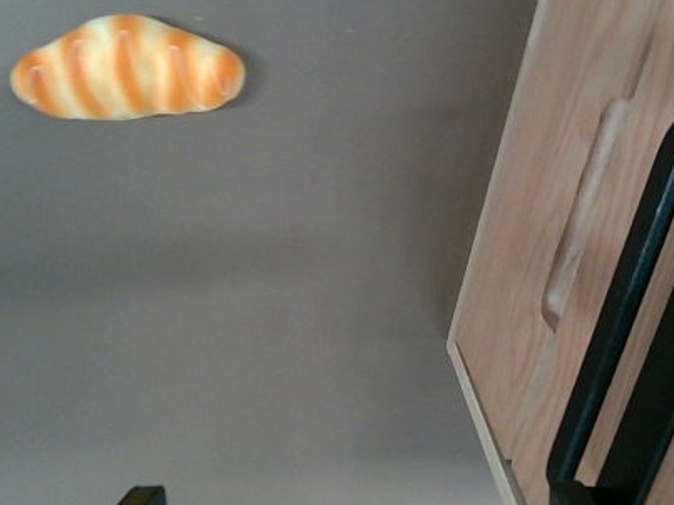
measured distance the roll @ (127, 67) to point (362, 331) = 254 mm.
depth reading for the roll @ (127, 67) = 402 mm.
camera range to point (362, 331) = 517 mm.
point (206, 35) compared to point (320, 280), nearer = Point (206, 35).
